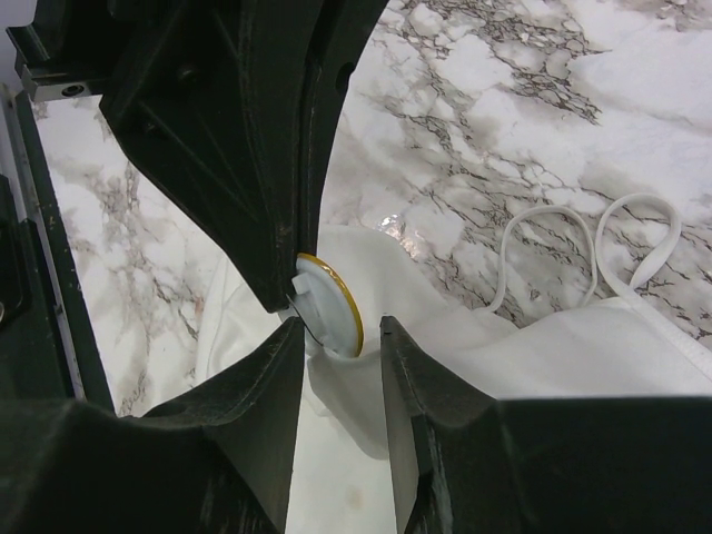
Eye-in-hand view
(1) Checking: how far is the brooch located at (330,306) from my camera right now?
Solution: It's about 13.9 cm away.
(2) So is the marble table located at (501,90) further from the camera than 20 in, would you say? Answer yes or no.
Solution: No
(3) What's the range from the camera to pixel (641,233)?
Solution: It's 23.6 cm away.
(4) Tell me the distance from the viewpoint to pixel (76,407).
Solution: The camera is 3.5 cm from pixel (76,407).
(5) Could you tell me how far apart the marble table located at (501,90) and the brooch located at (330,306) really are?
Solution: 23.6 cm
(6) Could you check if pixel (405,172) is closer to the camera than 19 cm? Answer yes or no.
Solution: No
